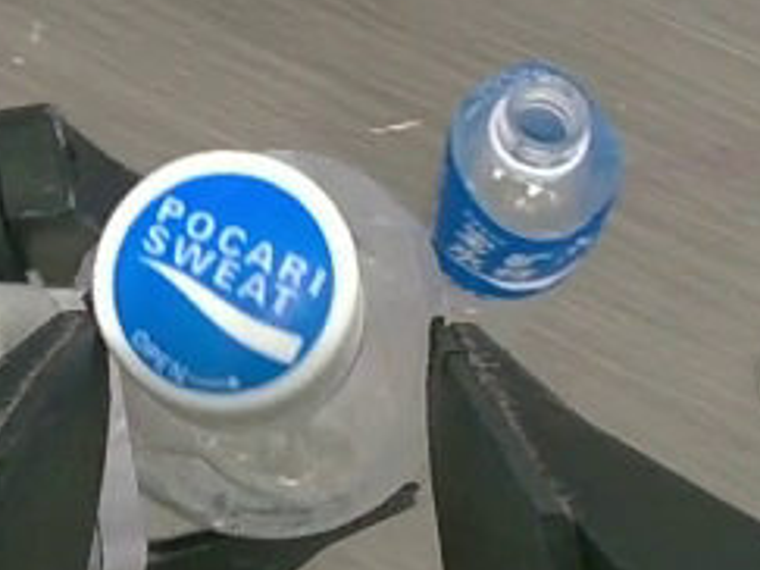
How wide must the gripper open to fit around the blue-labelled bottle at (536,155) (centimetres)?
5.7

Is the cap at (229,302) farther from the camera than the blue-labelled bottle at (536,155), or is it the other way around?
blue-labelled bottle

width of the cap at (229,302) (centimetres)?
3.0

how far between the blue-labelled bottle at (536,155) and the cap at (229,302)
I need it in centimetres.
26.6

